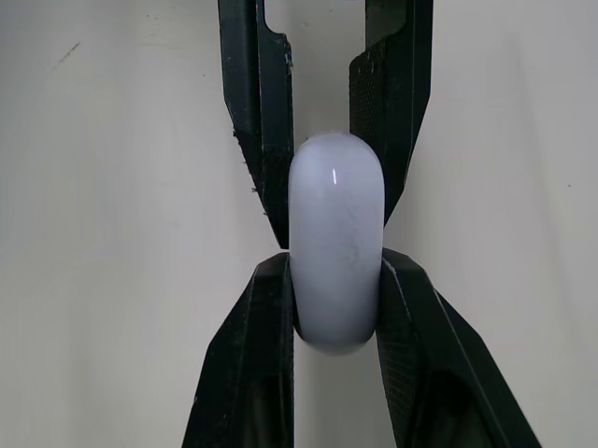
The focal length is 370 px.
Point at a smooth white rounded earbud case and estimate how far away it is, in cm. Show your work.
Location: (334, 177)
Opposite edges: (336, 133), (336, 350)
Size in pixels = 350 - 133 = 217 px
Real size ≈ 4.7 cm
Distance = focal length × real size / size in pixels = 370 × 4.7 / 217 = 8.0 cm
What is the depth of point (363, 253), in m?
0.08
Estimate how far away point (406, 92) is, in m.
0.08
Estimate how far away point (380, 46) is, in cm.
8.5
